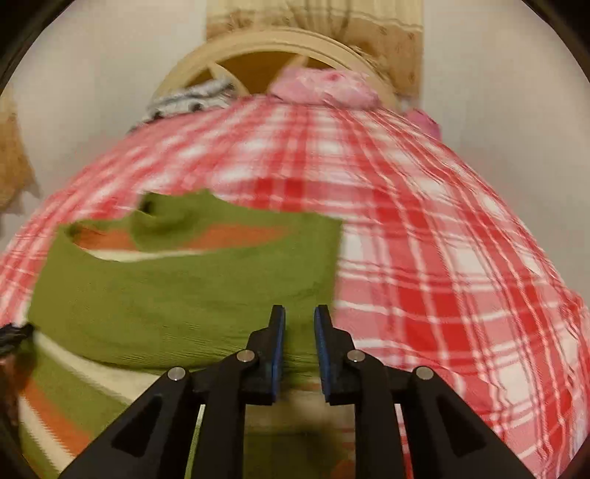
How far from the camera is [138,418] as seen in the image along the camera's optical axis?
4.2 cm

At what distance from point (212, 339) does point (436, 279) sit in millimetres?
213

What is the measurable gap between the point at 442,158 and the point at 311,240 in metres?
0.507

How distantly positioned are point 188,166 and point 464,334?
1.658ft

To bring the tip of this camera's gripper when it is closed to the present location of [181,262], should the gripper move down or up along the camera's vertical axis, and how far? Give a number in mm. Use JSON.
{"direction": "up", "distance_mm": 28}

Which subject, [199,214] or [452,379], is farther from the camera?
[199,214]

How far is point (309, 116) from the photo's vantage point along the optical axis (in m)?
0.696

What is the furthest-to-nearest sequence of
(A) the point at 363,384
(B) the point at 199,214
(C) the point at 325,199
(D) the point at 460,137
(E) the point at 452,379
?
(D) the point at 460,137 > (C) the point at 325,199 > (B) the point at 199,214 > (E) the point at 452,379 > (A) the point at 363,384

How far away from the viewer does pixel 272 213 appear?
25.6 cm

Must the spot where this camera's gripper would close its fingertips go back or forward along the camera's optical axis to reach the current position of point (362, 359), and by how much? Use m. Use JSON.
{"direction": "back", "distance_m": 0.055}

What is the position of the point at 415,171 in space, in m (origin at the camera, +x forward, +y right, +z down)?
(0.378, 0.232, -0.162)

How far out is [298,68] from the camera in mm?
1054

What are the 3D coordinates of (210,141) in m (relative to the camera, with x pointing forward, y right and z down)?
(0.507, -0.225, -0.293)

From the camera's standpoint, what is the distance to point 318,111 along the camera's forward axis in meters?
0.788

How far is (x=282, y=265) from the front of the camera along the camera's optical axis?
0.193 m

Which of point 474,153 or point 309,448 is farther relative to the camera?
point 474,153

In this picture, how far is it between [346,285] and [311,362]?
0.086 metres

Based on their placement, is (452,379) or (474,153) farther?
(474,153)

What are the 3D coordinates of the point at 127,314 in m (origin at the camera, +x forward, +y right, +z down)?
(0.149, -0.144, 0.052)

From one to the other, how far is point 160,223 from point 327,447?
26.8 cm

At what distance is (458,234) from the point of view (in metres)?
0.249

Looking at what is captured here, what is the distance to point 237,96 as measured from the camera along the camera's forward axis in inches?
47.78

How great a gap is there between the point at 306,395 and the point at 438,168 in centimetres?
49.9

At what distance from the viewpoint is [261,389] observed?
0.065 m

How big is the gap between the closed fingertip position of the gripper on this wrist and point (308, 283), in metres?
0.050

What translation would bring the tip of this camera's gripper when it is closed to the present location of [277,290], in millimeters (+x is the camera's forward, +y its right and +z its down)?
(45, -16, -9)

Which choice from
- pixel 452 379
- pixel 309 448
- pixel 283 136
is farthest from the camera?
pixel 283 136
